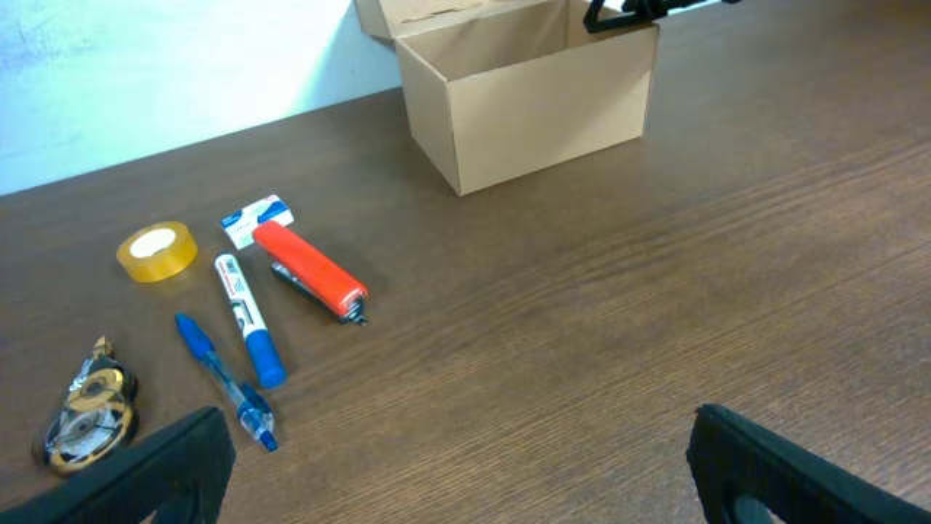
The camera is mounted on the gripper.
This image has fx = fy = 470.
- How far is the yellow tape roll at (x=156, y=253) in front of your fingers, counting only the gripper's forward direction?
- Approx. 26.1 cm
- Shift the hand to face the box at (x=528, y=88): how much over and up or down?
- 4.9 cm to the right; 3.3 cm up
- How much space is there between your fingertips and the blue pen at (x=253, y=412)?
- Approx. 20.9 cm
- Left/right offset of the yellow tape roll at (x=156, y=253) with respect to the end effector?
- 24.2 cm to the left
